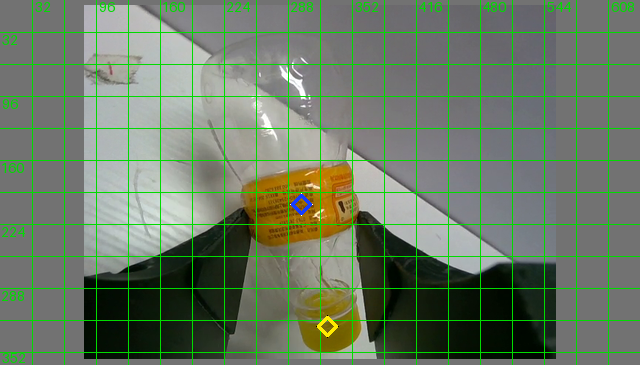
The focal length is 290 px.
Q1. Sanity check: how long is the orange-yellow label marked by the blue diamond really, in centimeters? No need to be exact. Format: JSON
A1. {"answer_cm": 5}

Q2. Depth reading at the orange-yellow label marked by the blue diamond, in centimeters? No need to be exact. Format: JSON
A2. {"answer_cm": 11}

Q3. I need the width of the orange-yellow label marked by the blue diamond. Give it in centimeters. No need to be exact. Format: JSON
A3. {"answer_cm": 3}

